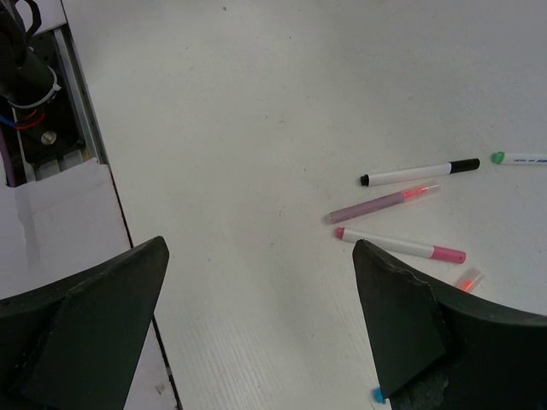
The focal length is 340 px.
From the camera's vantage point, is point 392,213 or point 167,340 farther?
point 392,213

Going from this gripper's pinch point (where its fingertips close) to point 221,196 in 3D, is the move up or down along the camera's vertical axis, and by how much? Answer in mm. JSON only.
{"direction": "up", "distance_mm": 31}

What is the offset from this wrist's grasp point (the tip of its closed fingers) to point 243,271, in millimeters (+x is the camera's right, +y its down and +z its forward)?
(-24, 44, 186)

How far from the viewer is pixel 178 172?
378 mm

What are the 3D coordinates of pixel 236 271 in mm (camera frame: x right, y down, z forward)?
(-38, 61, 336)

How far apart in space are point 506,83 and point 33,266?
0.565 metres

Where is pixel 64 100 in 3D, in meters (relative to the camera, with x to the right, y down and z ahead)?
(-0.264, -0.139, 0.418)

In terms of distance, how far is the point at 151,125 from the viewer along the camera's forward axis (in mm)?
402

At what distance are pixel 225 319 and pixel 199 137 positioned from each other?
20.6cm

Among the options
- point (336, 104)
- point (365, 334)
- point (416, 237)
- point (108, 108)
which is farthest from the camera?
point (108, 108)

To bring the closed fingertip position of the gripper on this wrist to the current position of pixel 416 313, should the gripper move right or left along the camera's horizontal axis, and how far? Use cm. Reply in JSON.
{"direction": "right", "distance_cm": 4.4}

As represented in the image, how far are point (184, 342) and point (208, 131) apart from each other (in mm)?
231

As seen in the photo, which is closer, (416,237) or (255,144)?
(416,237)

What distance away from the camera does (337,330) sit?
0.309 metres

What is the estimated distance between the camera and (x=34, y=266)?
357mm

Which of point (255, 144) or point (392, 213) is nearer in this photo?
point (392, 213)

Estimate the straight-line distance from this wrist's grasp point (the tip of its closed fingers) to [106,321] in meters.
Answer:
0.069

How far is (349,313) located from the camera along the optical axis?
0.313m

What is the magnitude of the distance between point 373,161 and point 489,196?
120mm

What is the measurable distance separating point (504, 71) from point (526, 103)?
47 millimetres

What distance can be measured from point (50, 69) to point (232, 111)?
0.788 ft

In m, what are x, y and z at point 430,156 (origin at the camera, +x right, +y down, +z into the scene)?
(0.168, -0.057, 0.357)

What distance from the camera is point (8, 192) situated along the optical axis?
0.393 m

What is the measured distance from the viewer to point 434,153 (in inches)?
14.09

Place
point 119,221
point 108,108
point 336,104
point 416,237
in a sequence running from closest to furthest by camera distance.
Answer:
point 416,237
point 119,221
point 336,104
point 108,108

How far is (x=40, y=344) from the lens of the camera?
0.229ft

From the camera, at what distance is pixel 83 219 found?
1.212 feet
